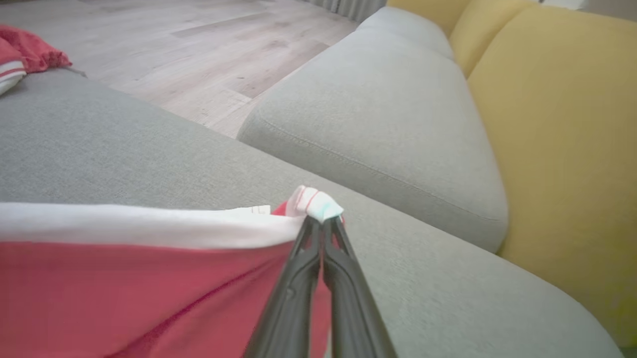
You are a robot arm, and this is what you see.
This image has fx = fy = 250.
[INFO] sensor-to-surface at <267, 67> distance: 1381 millimeters
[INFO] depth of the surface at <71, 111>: 277 millimeters
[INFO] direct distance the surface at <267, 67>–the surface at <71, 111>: 1276 millimeters
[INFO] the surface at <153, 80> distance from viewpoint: 1027 millimeters
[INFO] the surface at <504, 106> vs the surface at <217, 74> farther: The surface at <217, 74>
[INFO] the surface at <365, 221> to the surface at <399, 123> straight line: 302 millimeters
